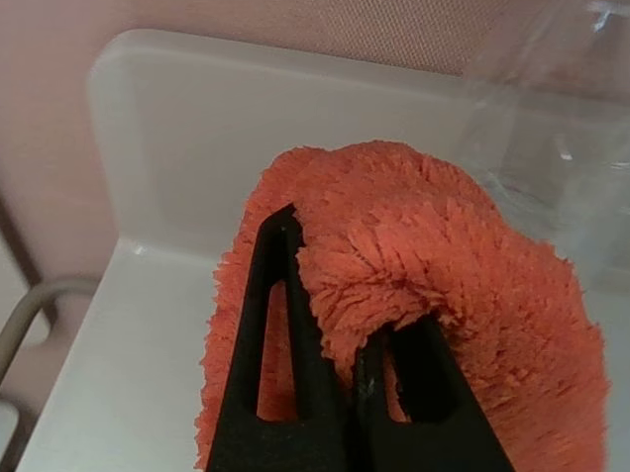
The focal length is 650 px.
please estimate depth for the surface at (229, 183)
about 0.318 metres
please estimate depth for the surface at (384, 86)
about 0.259 metres
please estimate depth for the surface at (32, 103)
about 0.317 metres
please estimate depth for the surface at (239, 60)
about 0.264 metres
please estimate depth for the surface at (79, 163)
about 0.349 metres
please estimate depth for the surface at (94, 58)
about 0.287 metres
